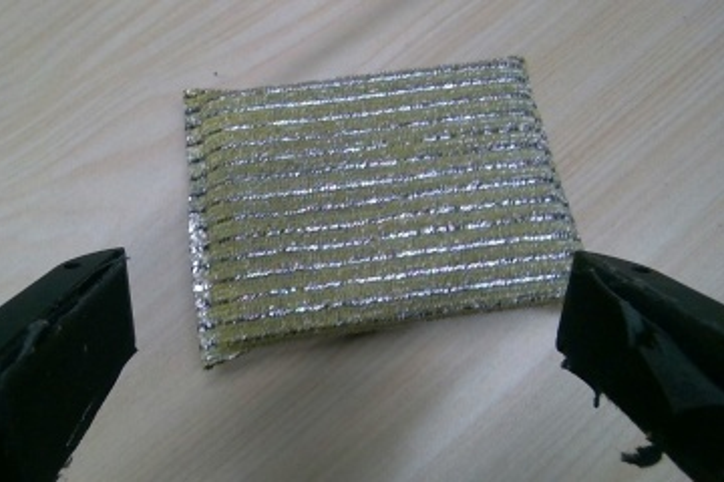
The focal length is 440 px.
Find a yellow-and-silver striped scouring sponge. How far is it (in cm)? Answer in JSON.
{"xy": [381, 217], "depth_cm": 14.4}
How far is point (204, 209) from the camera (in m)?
0.149
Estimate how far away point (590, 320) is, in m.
0.081
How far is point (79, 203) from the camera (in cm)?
15.7
